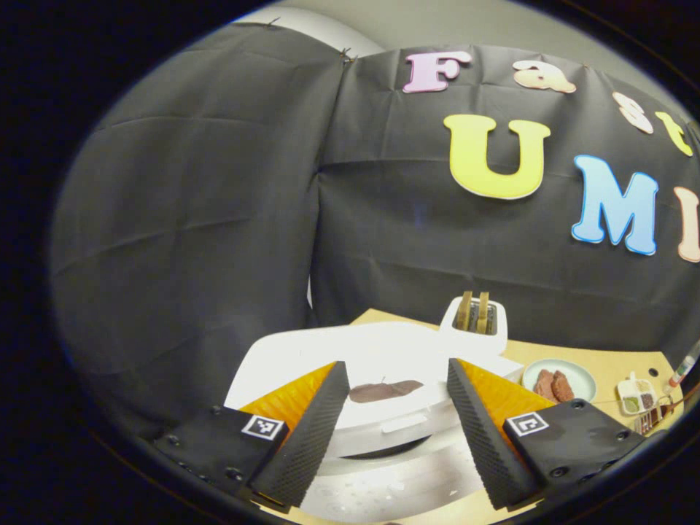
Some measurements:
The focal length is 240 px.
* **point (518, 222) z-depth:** 22.1 in
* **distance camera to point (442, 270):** 28.5 in
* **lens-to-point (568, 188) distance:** 17.2 in
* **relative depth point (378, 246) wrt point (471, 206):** 7.7 in
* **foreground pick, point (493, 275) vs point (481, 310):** point (481, 310)
